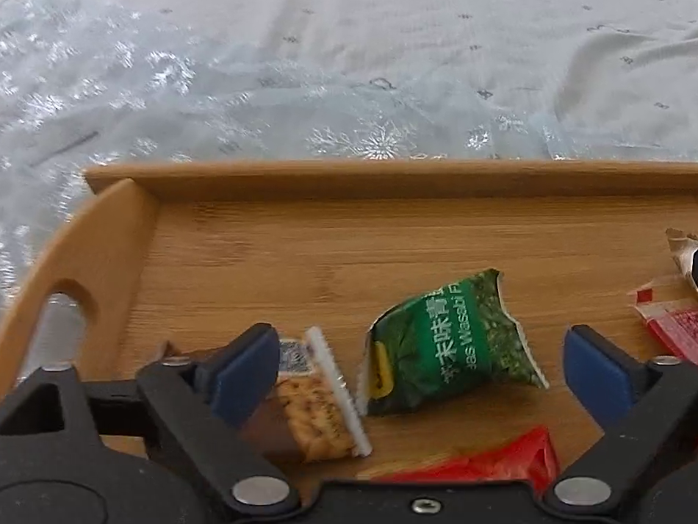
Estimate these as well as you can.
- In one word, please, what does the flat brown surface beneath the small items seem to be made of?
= wood
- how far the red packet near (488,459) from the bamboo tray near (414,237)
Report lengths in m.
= 0.129
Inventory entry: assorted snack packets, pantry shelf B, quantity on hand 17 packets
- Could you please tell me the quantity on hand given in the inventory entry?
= 17 packets
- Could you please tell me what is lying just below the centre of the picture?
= a green wasabi snack packet
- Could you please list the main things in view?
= tray, snack packets, patterned cloth, gripper jaws
